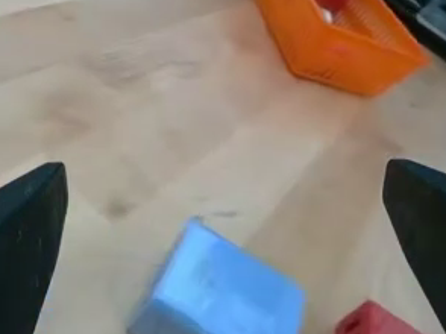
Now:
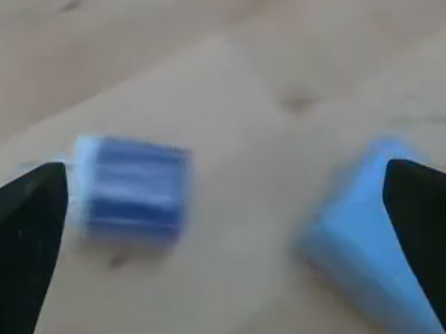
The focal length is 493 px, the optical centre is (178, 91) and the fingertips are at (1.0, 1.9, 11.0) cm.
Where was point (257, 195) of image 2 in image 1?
[93, 290]
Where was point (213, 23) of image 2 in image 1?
[36, 147]
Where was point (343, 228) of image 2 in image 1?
[172, 293]
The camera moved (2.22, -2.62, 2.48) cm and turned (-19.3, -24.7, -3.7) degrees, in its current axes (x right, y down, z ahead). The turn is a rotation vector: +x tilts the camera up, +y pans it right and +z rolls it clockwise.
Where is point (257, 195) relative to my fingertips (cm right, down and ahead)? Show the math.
In image 1: (93, 290)
Lens distortion: small
Without the rotation = (93, 290) rotated by (19.3, 24.7, 3.7) degrees = (303, 115)
Disparity in y = 115 − 195 = -80 px
Pixels from centre = 115 − 91 = 24 px
Depth = (focal length × move down − pixels from centre × move ahead) / disparity = (493 × (-2.62) − 24 × 2.48) / (-80) = (-1291.66 − 59.52) / (-80) = -1351.18 / (-80) = 16.9 cm
Right of the camera = (x − centre x) × depth / focal length = (257 − 178) × 16.9 / 493 = 2.7 cm
Down from the camera = (y − centre y) × depth / focal length = (195 − 91) × 16.9 / 493 = 3.6 cm
From the fingertips = (right, down, depth) − fingertips = (2.7, 3.6, 16.9) − (1.0, 1.9, 11.0) = (1.7, 1.7, 5.9) cm
Is that point where the fingertips would close? no
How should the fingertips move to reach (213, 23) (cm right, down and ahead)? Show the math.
In image 1: (36, 147)
Lens distortion: small
Without the rotation = (36, 147) rotated by (19.3, 24.7, 3.7) degrees = (256, -25)
Disparity in y = -25 − 23 = -48 px
Pixels from centre = -25 − 91 = -116 px
Depth = (focal length × move down − pixels from centre × move ahead) / disparity = (493 × (-2.62) − (-116) × 2.48) / (-48) = (-1291.66 − (-287.68)) / (-48) = -1003.98 / (-48) = 20.9 cm
Right of the camera = (x − centre x) × depth / focal length = (213 − 178) × 20.9 / 493 = 1.5 cm
Down from the camera = (y − centre y) × depth / focal length = (23 − 91) × 20.9 / 493 = -2.9 cm
From the fingertips = (right, down, depth) − fingertips = (1.5, -2.9, 20.9) − (1.0, 1.9, 11.0) = (0.5, -4.8, 9.9) cm
Is that point where the fingertips would close? no
